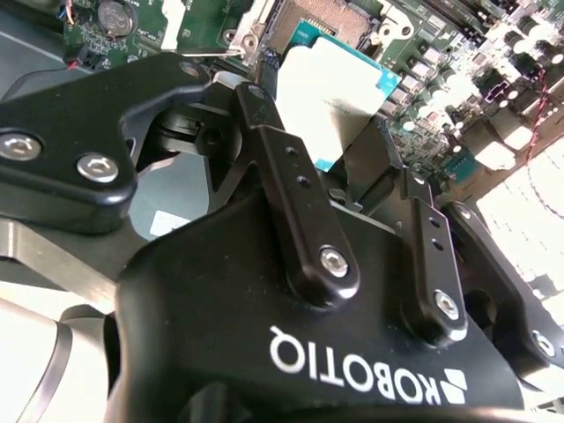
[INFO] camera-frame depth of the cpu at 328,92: 12.8 cm
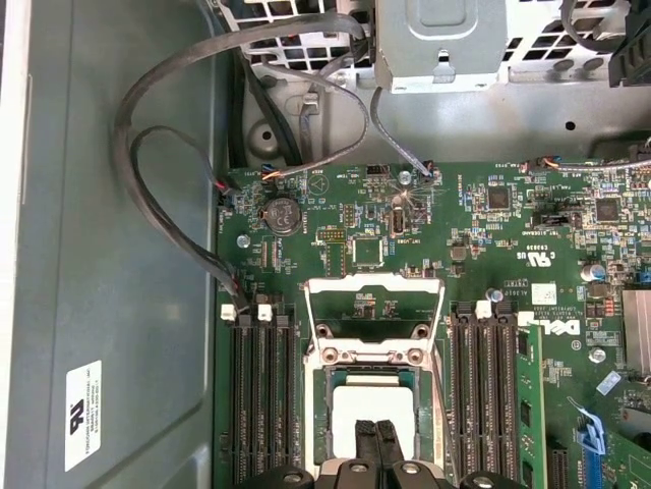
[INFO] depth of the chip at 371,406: 21.5 cm
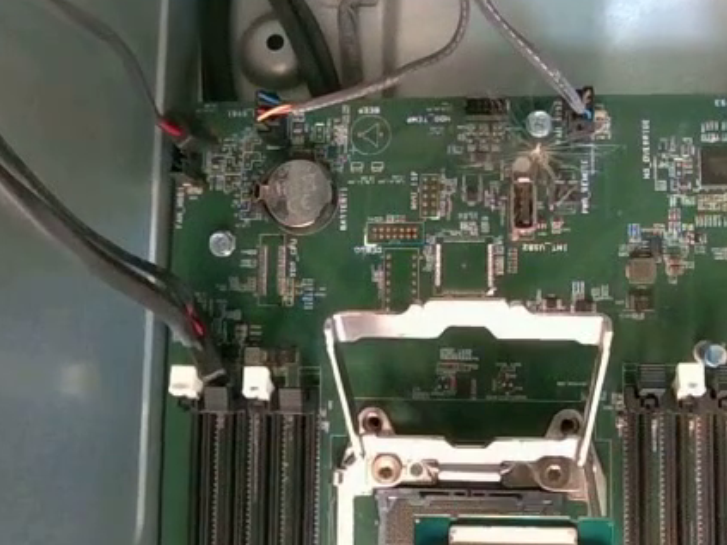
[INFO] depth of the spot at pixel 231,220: 21.1 cm
